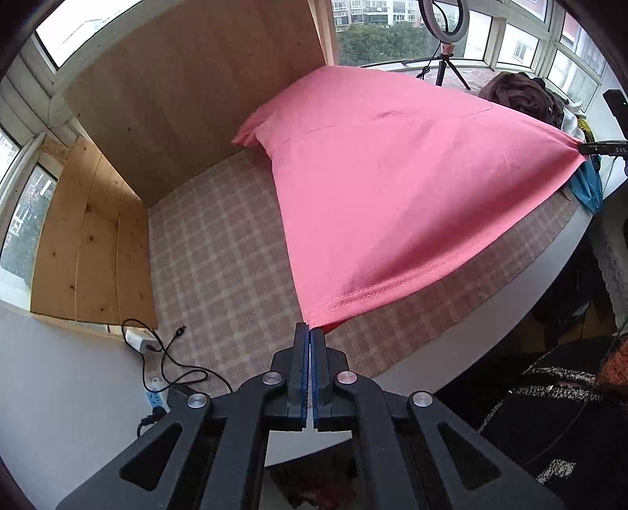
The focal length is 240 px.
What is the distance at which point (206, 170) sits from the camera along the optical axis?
508mm

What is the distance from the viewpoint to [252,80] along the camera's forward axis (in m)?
0.381

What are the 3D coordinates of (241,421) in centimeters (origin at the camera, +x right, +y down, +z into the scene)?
(-2.0, 4.5, 5.8)

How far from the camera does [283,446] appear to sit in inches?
11.74

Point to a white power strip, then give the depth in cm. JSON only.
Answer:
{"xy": [155, 397], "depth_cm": 32.5}

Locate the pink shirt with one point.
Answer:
[392, 188]

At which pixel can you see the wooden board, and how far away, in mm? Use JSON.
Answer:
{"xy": [196, 79], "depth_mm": 327}

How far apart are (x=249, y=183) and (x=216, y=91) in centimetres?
22.0

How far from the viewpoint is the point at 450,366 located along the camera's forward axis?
0.304 metres

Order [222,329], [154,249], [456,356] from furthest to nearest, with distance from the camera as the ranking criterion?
[154,249]
[222,329]
[456,356]

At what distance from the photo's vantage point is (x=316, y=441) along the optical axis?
11.63 inches

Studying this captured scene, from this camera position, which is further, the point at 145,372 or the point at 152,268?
the point at 152,268

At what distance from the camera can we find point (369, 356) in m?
0.335

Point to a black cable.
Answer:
(163, 361)

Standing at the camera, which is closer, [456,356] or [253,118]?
[456,356]

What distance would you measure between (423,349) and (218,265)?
37.9cm

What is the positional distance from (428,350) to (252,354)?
0.274m

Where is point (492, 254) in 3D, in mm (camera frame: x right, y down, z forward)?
(333, -22, 352)

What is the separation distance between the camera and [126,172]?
0.398 meters

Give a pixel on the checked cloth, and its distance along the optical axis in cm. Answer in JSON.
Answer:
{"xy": [220, 251], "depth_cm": 43.3}

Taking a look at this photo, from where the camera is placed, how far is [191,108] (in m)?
0.373

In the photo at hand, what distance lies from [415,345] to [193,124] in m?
0.591
